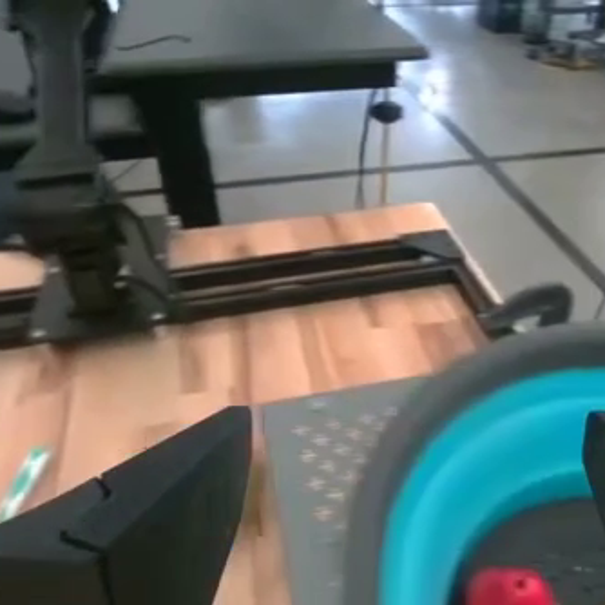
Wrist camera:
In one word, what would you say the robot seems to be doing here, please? Manipulation
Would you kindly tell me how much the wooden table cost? I can't tell from the photo.
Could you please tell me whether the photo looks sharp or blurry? The photo looks rather soft and blurry.
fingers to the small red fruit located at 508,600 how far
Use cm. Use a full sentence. From the end effector fingertips to the small red fruit located at 508,600 it is 11.9 cm.
